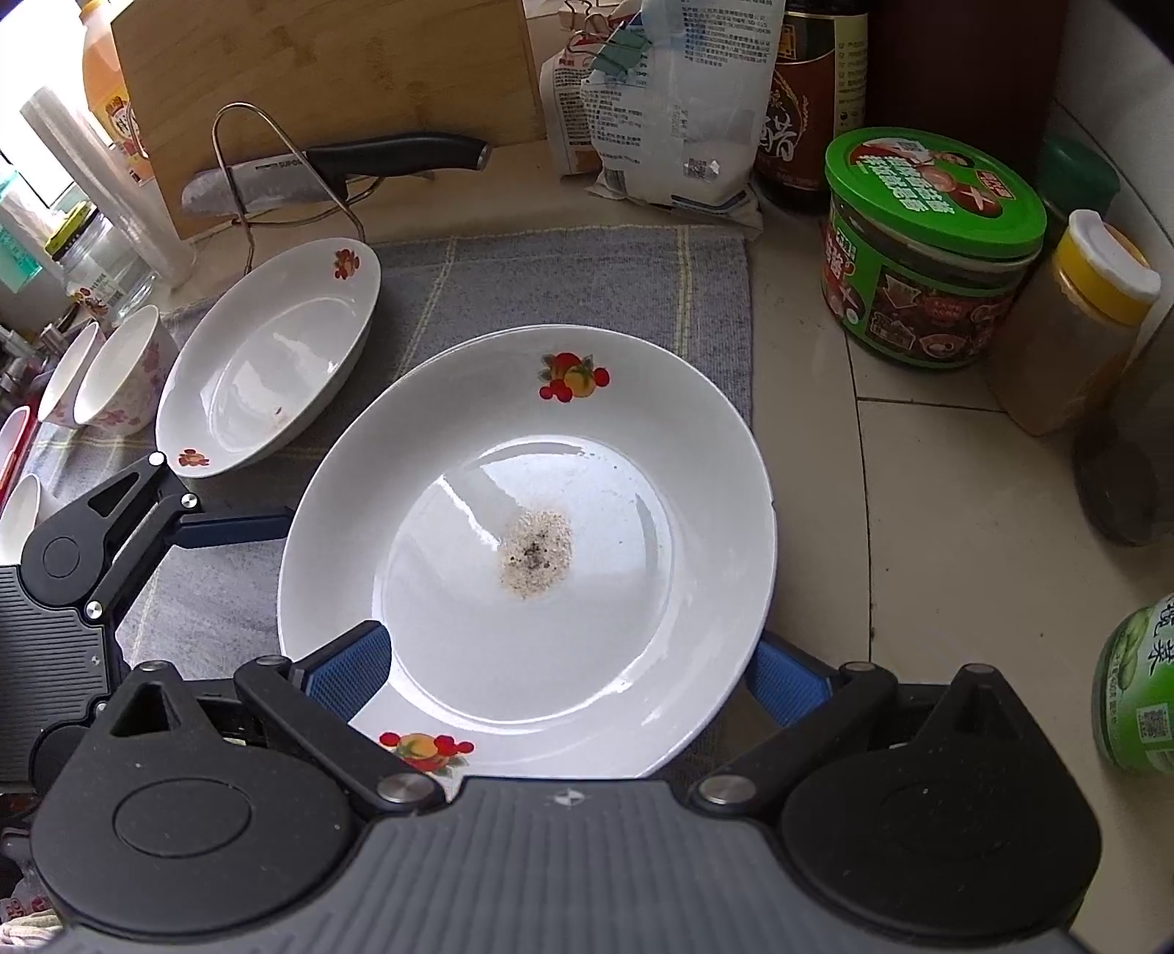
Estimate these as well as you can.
whats closer to the camera the green-lidded jar or the knife
green-lidded jar
What is the distance between the camera and the pale tiled counter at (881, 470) in mm? Leave out the unit.
195
Measure the width of the brown speckled stain from the image. Use mm. Leave out the unit.
25
Please estimate how far the brown speckled stain at (536, 558) lies from the green-lidded jar at (932, 250). Use mm. Leave out the unit.
185
